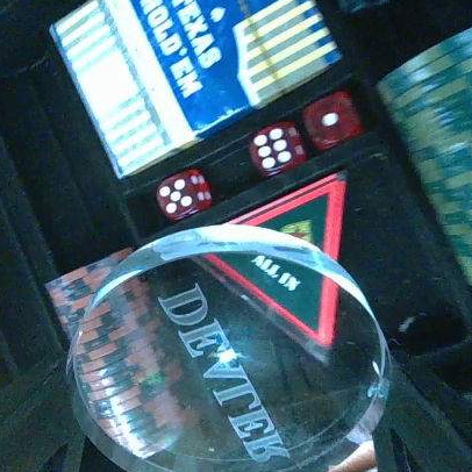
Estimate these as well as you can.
1. Need depth of the red die at <183, 195> from the camera. No need to be exact.
7 in, roughly.
2. Test: the red die at <183, 195> width greater than 2 in? Yes or no?
No.
